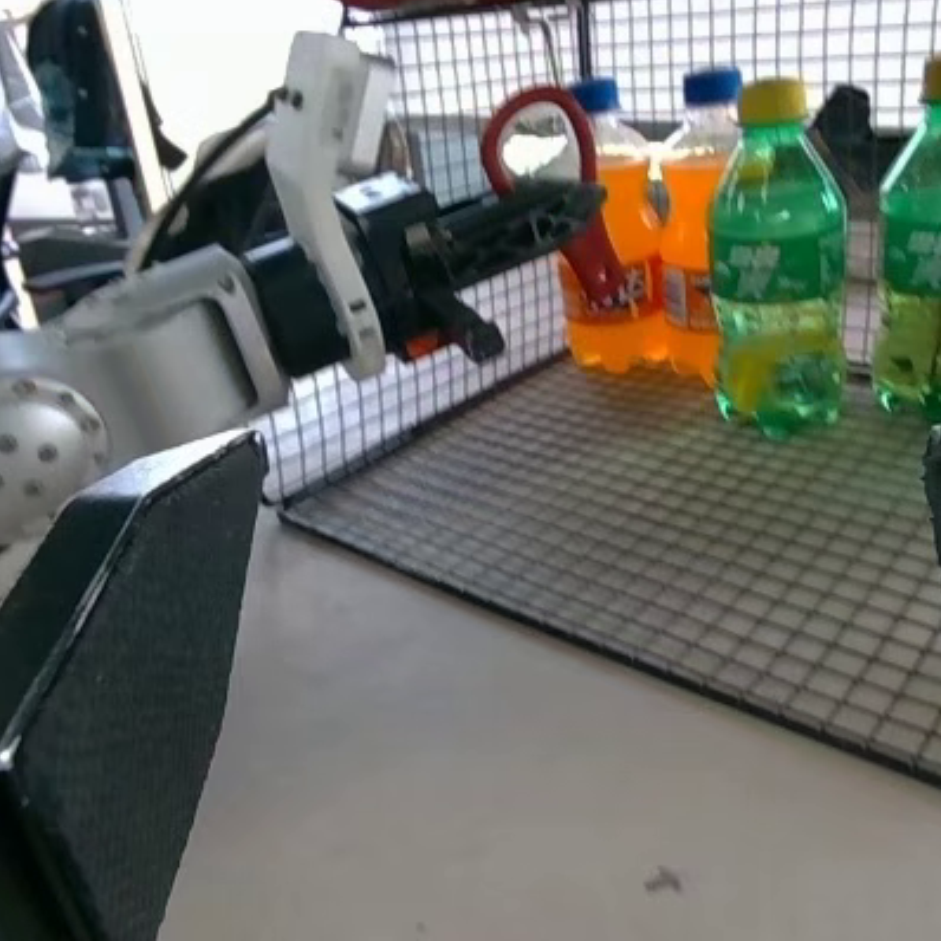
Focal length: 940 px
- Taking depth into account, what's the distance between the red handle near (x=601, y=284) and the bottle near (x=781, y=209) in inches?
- About 4.8 inches.
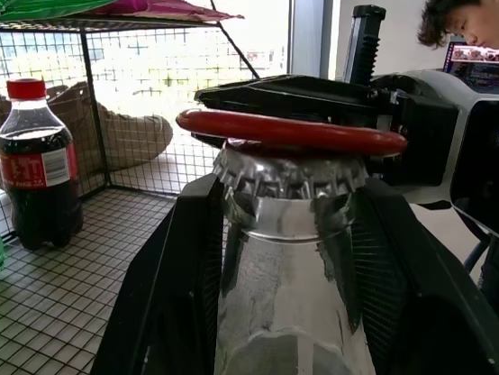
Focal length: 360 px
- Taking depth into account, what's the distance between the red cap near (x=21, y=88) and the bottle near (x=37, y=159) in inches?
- About 2.4 inches.
